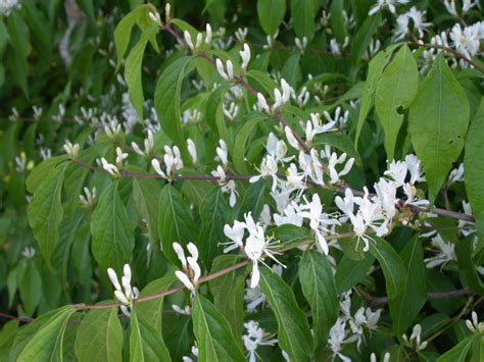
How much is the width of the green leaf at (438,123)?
Approximately 2.8 cm.
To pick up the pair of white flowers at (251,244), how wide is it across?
Approximately 3.0 cm.
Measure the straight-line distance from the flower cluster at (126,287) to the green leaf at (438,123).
Approximately 16.6 cm.
